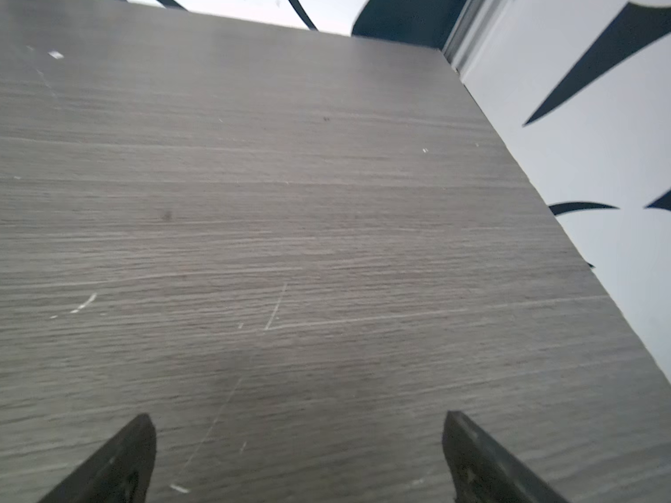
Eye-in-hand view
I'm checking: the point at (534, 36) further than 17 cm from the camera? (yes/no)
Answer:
Yes.
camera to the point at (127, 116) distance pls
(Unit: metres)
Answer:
About 0.201 m.
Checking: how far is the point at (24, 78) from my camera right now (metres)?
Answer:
About 0.193 m.
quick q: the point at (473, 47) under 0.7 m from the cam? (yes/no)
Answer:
Yes.
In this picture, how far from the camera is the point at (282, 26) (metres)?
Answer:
About 0.340 m.
